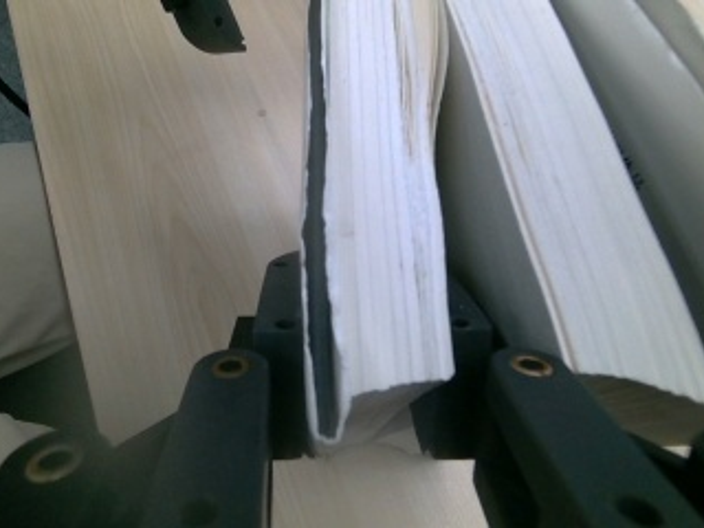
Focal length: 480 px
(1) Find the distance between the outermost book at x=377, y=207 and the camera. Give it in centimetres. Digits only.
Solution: 8.2
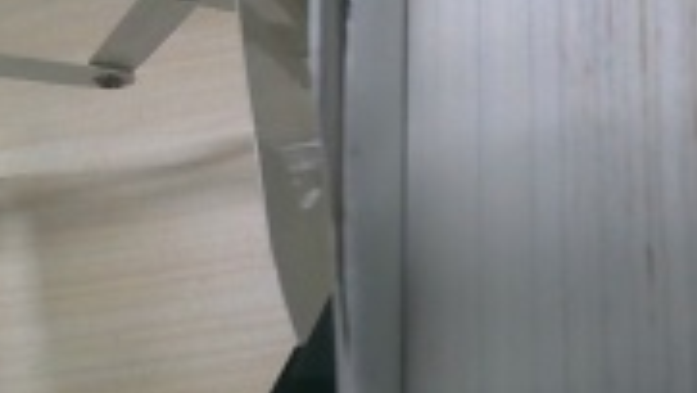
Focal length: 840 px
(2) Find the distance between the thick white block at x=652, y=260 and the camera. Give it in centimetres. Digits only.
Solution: 6.0
